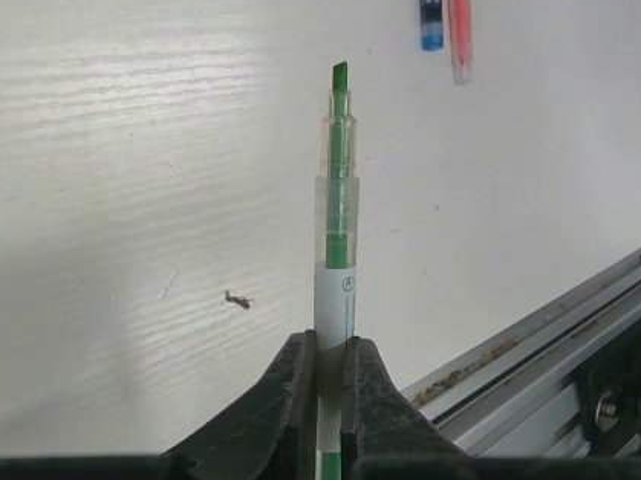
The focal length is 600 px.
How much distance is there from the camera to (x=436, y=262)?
293 mm

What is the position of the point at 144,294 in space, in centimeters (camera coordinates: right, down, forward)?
(-6.1, 1.9, 21.1)

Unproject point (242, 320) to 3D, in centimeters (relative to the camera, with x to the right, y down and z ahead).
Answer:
(-3.0, 3.1, 23.2)

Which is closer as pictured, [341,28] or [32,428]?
[32,428]

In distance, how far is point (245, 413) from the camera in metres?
0.094

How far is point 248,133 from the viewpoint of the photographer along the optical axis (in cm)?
23.5

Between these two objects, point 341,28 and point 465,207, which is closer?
point 341,28

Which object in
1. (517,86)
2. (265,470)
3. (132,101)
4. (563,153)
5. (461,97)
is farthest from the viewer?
(563,153)

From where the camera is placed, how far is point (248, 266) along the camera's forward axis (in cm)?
23.4

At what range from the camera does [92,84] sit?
0.664ft

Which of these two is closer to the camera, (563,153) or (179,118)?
(179,118)

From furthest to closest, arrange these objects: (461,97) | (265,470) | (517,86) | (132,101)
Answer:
1. (517,86)
2. (461,97)
3. (132,101)
4. (265,470)

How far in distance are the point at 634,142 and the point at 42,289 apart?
0.380m

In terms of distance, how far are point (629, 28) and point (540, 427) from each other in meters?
0.272

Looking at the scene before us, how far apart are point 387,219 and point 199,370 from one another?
0.357 feet

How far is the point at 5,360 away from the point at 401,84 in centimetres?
19.6

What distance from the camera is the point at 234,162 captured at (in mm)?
231

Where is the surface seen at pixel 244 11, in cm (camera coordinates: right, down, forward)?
(-2.8, -8.6, 23.4)

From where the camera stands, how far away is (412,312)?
0.284 m

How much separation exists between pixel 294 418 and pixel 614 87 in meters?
0.379

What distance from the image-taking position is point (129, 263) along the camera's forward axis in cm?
20.8

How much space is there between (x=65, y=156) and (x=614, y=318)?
0.350m

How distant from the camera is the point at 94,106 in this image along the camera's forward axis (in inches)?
7.98
